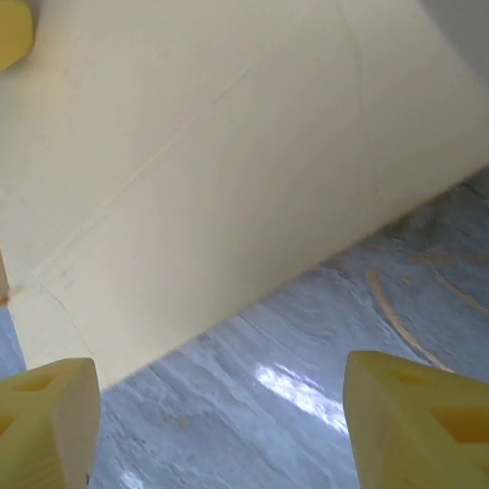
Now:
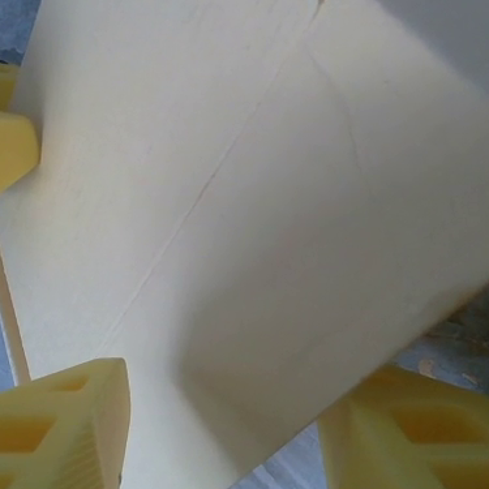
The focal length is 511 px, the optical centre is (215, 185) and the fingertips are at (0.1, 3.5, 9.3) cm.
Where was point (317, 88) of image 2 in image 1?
[338, 33]
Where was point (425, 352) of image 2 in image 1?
[373, 262]
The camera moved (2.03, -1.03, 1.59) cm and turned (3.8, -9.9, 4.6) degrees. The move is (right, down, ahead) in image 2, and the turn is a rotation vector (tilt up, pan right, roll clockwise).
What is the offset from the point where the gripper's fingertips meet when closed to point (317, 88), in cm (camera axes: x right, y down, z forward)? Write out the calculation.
Match in image 1: (338, 33)
Lens distortion: small
Without the rotation = (338, 33) rotated by (-3.8, 9.9, -4.6) degrees = (421, 49)
Disparity in x = 421 − 317 = 104 px
Pixels from centre = 421 − 215 = 206 px
Depth = (focal length × move right − pixels from centre × move ahead) / disparity = (511 × 2.03 − 206 × 1.59) / 104 = (1037.33 − 327.54) / 104 = 709.79 / 104 = 6.8 cm
Right of the camera = (x − centre x) × depth / focal length = (317 − 215) × 6.8 / 511 = 1.4 cm
Down from the camera = (y − centre y) × depth / focal length = (88 − 185) × 6.8 / 511 = -1.3 cm
Offset = (right, down, depth) − fingertips = (1.4, -1.3, 6.8) − (0.1, 3.5, 9.3) = (1.3, -4.8, -2.5) cm
If I closed now, would that point be between the fingertips? no
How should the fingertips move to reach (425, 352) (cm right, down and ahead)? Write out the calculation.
Match in image 1: (373, 262)
Lens distortion: small
Without the rotation = (373, 262) rotated by (-3.8, 9.9, -4.6) degrees = (487, 286)
Disparity in y = 286 − 352 = -66 px
Pixels from centre = 286 − 185 = 101 px
Depth = (focal length × move down − pixels from centre × move ahead) / disparity = (511 × (-1.03) − 101 × 1.59) / (-66) = (-526.33 − 160.59) / (-66) = -686.92 / (-66) = 10.4 cm
Right of the camera = (x − centre x) × depth / focal length = (425 − 215) × 10.4 / 511 = 4.3 cm
Down from the camera = (y − centre y) × depth / focal length = (352 − 185) × 10.4 / 511 = 3.4 cm
Offset = (right, down, depth) − fingertips = (4.3, 3.4, 10.4) − (0.1, 3.5, 9.3) = (4.2, -0.1, 1.1) cm
If I closed now, would that point be between the fingertips? maybe
